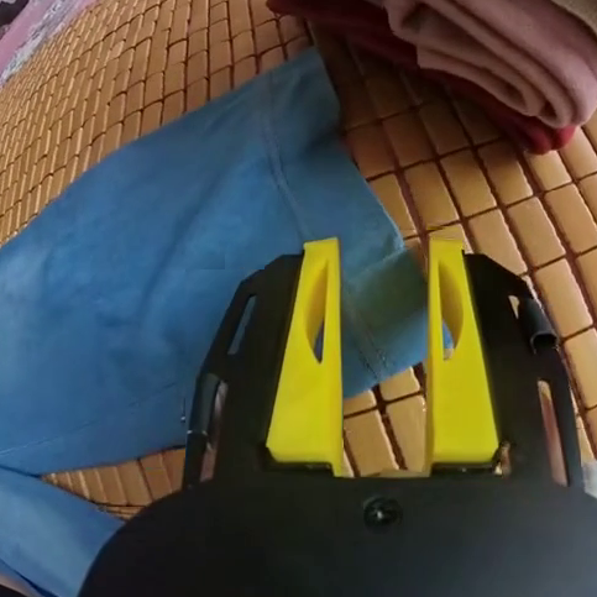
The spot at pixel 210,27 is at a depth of 0.266 metres.
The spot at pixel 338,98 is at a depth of 0.193 metres.
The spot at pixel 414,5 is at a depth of 0.095 metres.
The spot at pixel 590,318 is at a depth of 0.128 metres.
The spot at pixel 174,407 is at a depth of 0.198 metres.
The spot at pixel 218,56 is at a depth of 0.251 metres.
